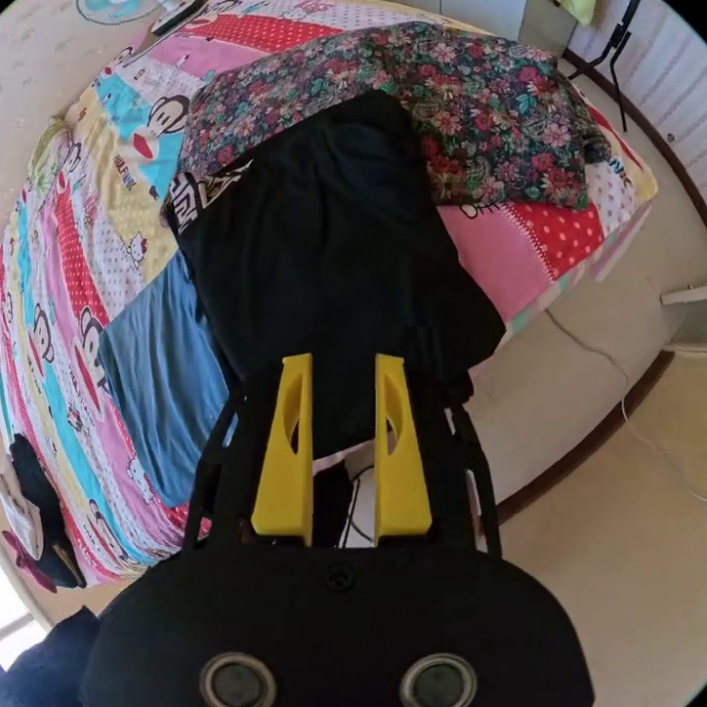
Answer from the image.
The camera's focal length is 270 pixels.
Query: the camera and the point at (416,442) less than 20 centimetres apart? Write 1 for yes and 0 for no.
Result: 1
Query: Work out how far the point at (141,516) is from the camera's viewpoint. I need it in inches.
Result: Around 13.6 inches.
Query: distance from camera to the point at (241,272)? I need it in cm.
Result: 23.0 centimetres or so.
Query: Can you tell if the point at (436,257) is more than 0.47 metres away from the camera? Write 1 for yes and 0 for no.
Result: 0
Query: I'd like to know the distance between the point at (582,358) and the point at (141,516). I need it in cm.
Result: Looks like 124.3 centimetres.
